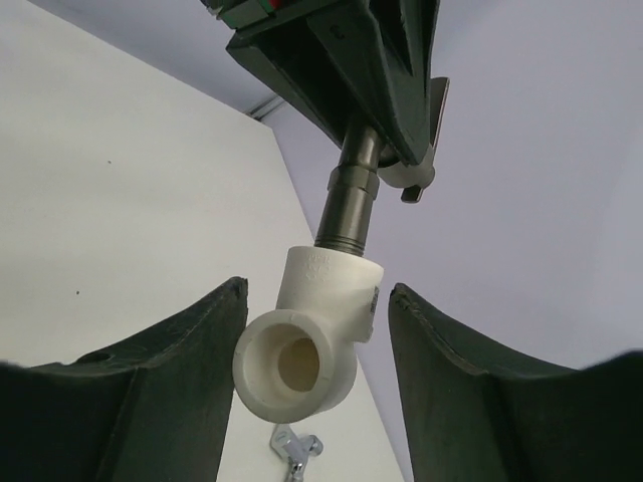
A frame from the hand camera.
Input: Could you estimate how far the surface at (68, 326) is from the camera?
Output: roughly 34.1 centimeters
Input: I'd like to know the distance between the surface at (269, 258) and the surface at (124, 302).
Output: roughly 28.5 centimeters
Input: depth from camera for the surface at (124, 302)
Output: roughly 39.7 centimeters
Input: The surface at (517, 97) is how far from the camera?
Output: roughly 66.3 centimeters
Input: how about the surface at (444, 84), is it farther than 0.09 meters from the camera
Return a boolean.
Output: true
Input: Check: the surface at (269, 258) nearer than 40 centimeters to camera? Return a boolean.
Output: false
